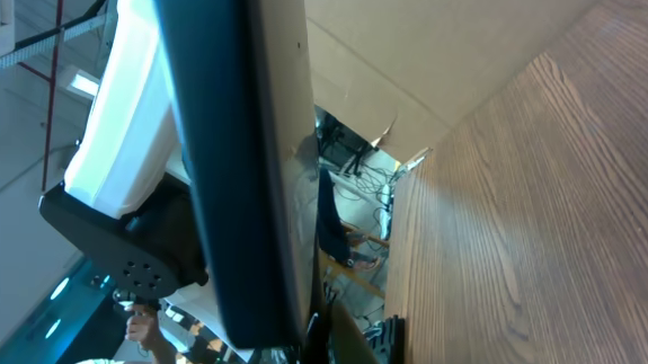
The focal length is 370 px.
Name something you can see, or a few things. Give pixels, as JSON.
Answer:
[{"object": "phone", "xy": [241, 150]}]

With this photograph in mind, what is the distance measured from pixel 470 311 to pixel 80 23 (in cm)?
512.1

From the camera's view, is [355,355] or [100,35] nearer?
[355,355]

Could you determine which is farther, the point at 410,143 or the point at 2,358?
the point at 2,358

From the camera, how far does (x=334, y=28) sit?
31.22 inches

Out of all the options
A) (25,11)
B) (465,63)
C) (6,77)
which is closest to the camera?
(465,63)

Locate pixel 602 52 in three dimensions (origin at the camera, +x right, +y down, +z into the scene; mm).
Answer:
(419, -195, 547)

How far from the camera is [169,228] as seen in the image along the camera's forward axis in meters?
0.318

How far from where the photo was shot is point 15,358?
453.8 centimetres

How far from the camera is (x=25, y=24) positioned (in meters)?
3.662

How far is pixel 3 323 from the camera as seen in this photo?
14.815 ft

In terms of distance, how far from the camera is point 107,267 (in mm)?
308

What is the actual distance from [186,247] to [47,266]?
618.2cm

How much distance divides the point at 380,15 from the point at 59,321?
235.28 inches

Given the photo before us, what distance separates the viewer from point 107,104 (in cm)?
24.5

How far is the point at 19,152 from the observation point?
14.915 feet

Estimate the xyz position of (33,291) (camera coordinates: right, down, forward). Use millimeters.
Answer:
(-3941, 1483, 4887)

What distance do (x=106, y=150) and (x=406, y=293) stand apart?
0.550 m
